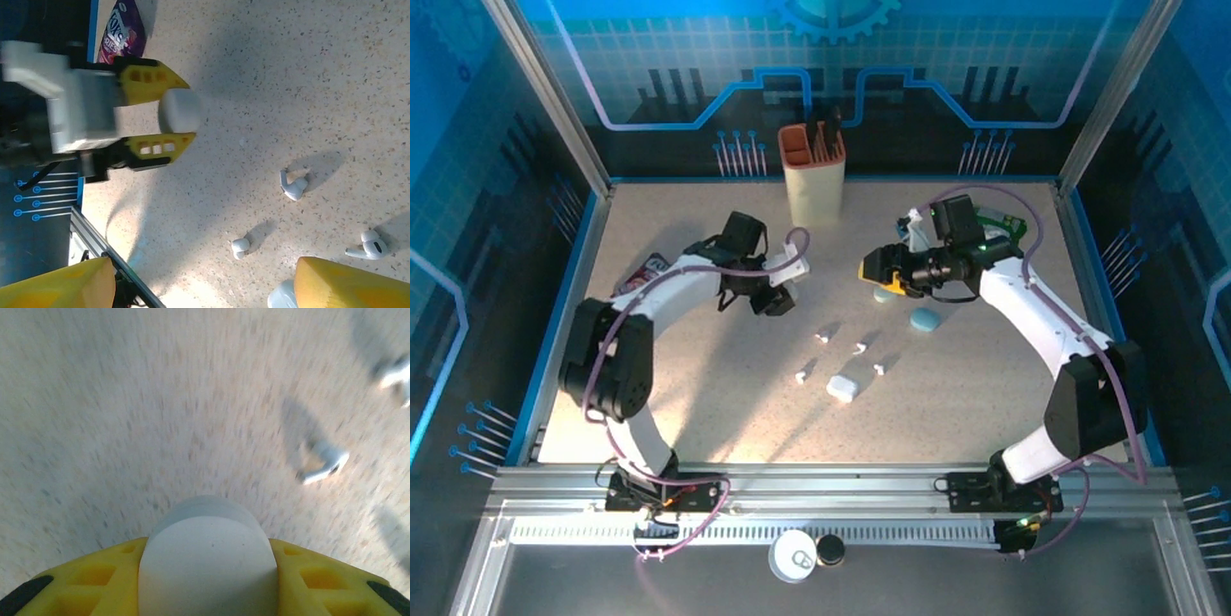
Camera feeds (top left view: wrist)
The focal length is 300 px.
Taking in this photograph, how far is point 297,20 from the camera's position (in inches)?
11.21

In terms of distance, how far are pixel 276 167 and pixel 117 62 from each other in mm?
180

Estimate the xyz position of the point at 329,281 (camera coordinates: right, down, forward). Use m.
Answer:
(0.030, 0.031, 0.072)

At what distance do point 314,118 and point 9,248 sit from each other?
74.6 centimetres

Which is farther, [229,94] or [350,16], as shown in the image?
[229,94]

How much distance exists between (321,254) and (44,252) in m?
0.723

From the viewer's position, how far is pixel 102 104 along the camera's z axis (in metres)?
0.168

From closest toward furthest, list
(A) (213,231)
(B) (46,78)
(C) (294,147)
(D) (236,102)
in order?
(B) (46,78)
(C) (294,147)
(D) (236,102)
(A) (213,231)

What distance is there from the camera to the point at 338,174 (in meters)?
0.257

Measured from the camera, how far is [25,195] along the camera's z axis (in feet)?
2.251

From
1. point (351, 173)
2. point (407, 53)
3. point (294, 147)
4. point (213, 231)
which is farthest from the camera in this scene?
point (213, 231)

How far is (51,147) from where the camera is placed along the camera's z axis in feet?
0.708

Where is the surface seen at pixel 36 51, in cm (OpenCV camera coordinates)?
(-9.2, -5.5, 16.1)

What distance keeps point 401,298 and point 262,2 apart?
314mm

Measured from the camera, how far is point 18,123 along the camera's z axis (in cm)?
20.9

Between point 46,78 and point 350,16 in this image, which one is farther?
point 350,16

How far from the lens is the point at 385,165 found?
0.230 metres

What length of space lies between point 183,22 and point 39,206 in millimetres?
571

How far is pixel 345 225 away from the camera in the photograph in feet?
0.828

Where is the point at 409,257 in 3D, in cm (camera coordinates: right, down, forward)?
(15.1, 7.7, 21.8)

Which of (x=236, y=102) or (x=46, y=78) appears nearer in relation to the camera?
(x=46, y=78)

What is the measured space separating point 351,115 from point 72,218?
2.378 ft

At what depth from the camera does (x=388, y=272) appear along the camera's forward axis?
0.228m
